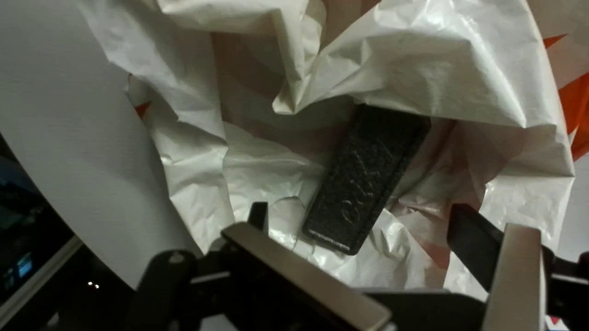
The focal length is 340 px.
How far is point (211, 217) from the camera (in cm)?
27.8
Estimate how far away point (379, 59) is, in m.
0.18
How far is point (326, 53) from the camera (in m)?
0.17
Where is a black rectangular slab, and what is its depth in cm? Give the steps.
Location: (363, 179)
Opposite edges: (332, 160), (393, 190)
Apparent size = sqrt((393 - 332)^2 + (190 - 160)^2) = 68 px
True size: about 5.0 cm
Depth = focal length * true size / apparent size = 340 * 5.0 / 68 = 25.0 cm
